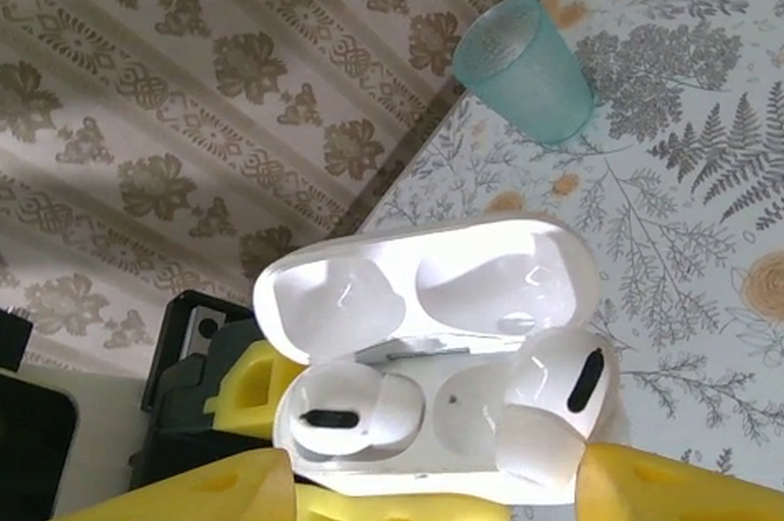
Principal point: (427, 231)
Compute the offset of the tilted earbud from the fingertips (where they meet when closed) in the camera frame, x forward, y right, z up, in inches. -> (0.1, 0.7, 0.4)
